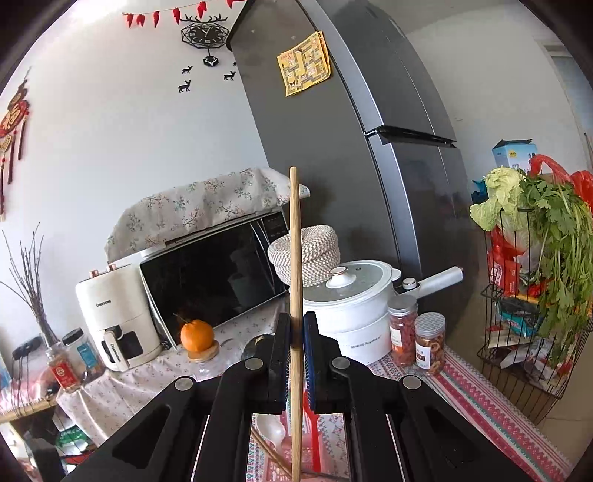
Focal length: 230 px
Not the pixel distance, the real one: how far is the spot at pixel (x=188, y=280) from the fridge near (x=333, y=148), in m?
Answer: Just about 0.570 m.
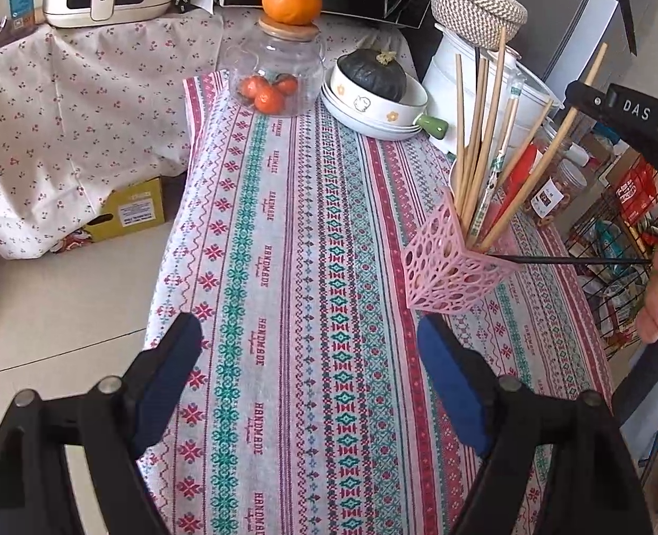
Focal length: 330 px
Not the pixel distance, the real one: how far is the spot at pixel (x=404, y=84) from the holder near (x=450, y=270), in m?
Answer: Just about 0.297 m.
